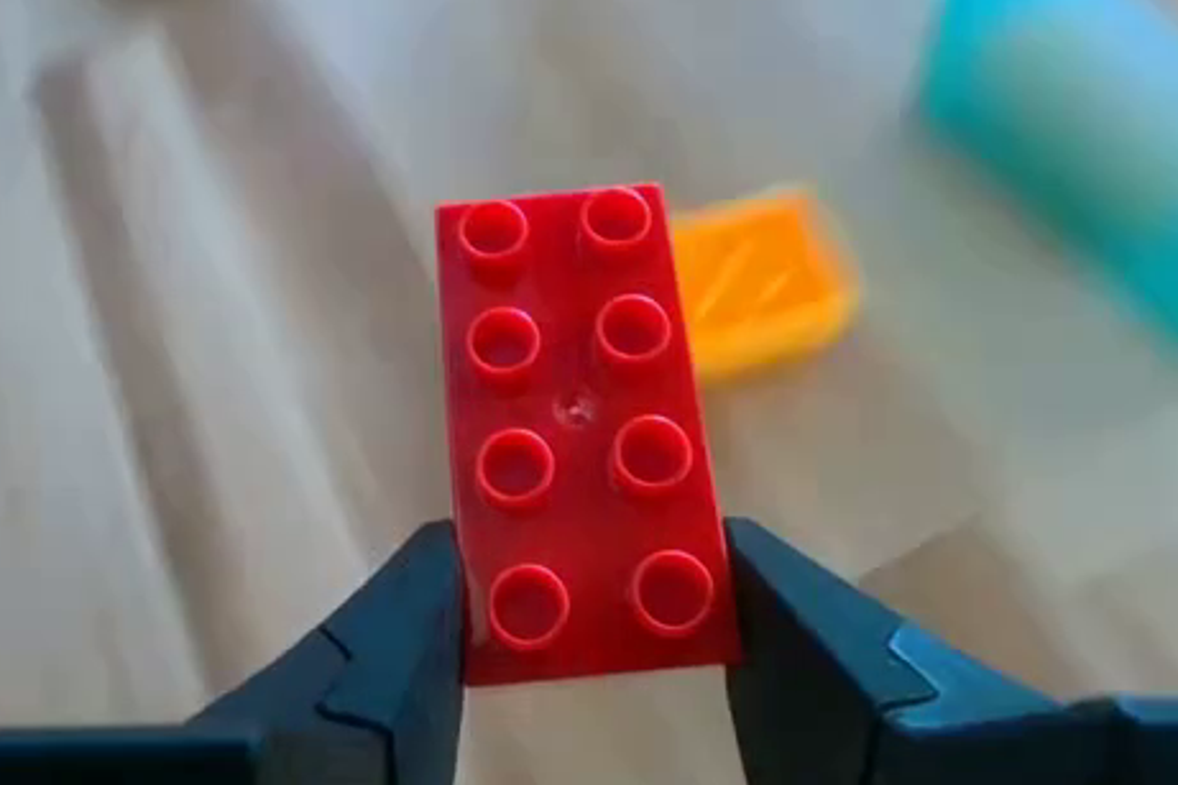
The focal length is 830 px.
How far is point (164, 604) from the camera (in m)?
0.189
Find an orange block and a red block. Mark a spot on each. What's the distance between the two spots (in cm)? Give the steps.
Orange block: pixel (765, 282), depth ~ 18.4 cm
Red block: pixel (589, 533), depth ~ 9.6 cm
Gap in the image plane ~ 6.5 cm
Depth gap = 18.4 - 9.6 = 8.8 cm
Straight-line distance = sqrt(gap in the image plane**2 + depth gap**2) = sqrt(6.5**2 + 8.8**2) = 10.9 cm
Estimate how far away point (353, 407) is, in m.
0.205
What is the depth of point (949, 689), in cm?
6.5
